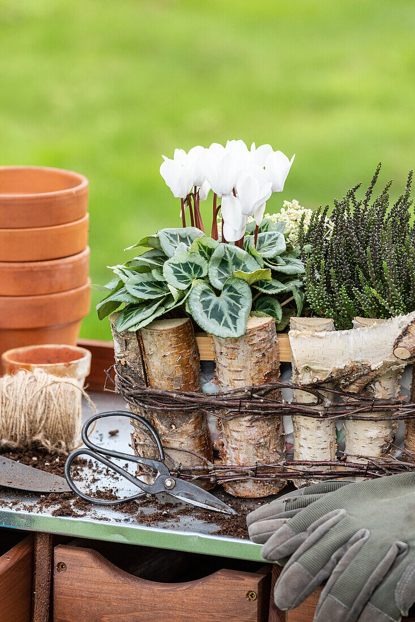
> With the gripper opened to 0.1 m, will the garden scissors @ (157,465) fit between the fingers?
Yes.
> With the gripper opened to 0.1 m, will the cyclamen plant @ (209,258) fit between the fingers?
No.
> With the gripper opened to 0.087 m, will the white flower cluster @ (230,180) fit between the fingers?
No.
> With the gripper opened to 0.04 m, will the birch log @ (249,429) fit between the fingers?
No.
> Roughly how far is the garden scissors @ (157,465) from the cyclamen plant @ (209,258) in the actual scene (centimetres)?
22.7
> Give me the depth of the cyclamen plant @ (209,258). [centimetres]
113.2
